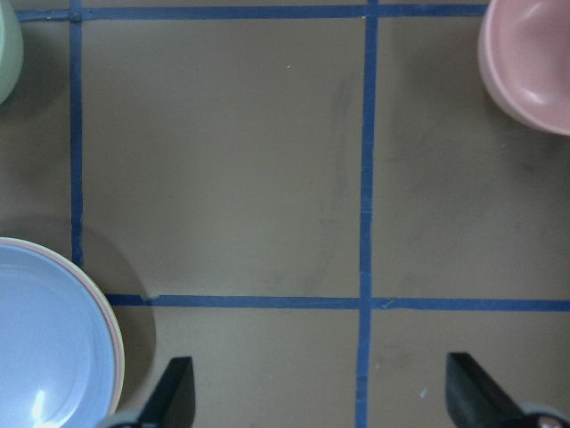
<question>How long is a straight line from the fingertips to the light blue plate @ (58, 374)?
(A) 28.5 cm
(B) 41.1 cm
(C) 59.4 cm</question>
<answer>(A) 28.5 cm</answer>
